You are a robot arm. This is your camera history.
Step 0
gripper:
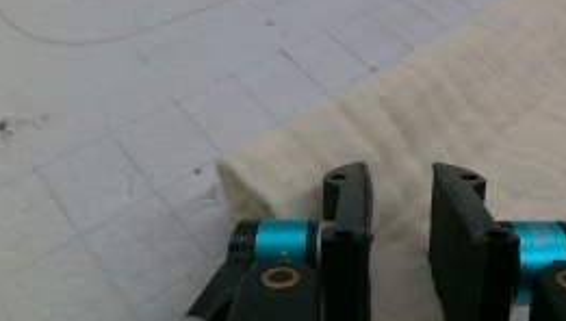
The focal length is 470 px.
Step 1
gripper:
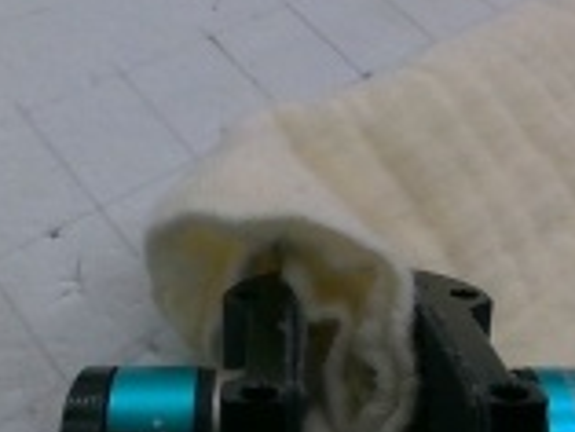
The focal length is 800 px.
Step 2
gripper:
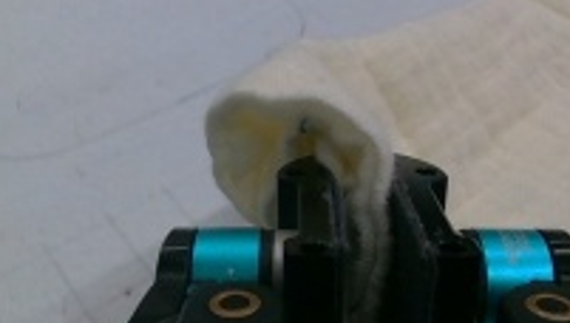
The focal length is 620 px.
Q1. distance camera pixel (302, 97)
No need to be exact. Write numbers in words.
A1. Eleven centimetres.

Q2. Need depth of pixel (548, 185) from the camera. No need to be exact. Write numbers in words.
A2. Thirteen centimetres.

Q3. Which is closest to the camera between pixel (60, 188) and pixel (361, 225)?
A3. Pixel (361, 225).

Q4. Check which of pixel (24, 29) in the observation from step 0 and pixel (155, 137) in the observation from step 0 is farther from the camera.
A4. Pixel (24, 29) in the observation from step 0.

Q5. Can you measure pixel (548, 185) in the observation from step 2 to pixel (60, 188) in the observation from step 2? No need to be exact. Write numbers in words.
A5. Fourteen centimetres.

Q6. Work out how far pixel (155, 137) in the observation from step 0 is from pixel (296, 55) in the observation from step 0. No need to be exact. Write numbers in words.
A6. Five centimetres.

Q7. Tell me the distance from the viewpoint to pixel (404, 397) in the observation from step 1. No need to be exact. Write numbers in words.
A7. Nine centimetres.

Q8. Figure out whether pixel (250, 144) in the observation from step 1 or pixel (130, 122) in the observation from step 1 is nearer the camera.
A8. Pixel (250, 144) in the observation from step 1.

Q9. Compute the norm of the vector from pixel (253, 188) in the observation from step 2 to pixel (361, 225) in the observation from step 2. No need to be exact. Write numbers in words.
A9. Three centimetres.

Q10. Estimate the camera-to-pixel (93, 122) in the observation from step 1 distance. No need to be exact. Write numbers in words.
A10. Fourteen centimetres.

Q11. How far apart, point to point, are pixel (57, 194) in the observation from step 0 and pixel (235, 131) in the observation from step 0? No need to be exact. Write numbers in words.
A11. Five centimetres.

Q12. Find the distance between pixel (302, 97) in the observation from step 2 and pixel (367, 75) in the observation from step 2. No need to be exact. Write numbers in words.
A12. Four centimetres.

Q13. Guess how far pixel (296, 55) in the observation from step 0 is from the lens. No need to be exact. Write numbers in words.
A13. Sixteen centimetres.

